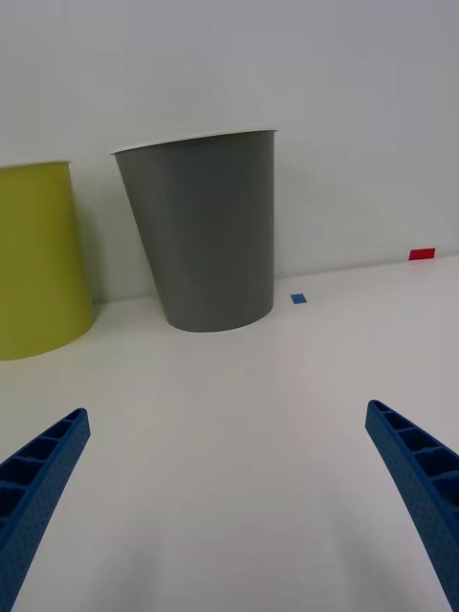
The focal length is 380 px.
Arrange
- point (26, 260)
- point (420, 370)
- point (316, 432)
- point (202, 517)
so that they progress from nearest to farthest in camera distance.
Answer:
1. point (202, 517)
2. point (316, 432)
3. point (420, 370)
4. point (26, 260)

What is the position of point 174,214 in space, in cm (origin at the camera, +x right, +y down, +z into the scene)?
(-5.9, -10.2, 41.5)

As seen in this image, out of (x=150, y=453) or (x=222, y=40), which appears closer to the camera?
(x=150, y=453)

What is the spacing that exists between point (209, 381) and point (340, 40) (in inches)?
19.86

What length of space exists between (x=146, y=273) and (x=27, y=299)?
8.43 inches

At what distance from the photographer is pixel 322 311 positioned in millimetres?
497

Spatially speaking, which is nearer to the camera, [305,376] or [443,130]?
[305,376]

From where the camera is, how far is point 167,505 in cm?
24.3

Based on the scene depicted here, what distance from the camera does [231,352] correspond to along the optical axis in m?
0.424

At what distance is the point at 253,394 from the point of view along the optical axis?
344mm

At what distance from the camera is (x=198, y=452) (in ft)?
0.931

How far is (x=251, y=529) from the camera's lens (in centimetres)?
22.0

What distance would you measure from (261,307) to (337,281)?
0.556ft

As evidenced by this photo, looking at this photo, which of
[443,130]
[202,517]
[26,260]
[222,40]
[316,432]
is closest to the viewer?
[202,517]

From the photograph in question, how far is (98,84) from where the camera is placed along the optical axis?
523 mm

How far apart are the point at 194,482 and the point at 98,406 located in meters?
0.143

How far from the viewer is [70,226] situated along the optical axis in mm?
484

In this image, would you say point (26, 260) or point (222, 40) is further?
point (222, 40)

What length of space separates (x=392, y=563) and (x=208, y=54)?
595mm

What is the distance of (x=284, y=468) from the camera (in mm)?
260

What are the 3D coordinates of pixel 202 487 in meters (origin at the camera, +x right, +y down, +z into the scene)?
(-0.018, 0.123, 0.253)

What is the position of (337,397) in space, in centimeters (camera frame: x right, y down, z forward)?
(9.4, 7.9, 32.4)

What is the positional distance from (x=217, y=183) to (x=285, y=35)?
0.285 m
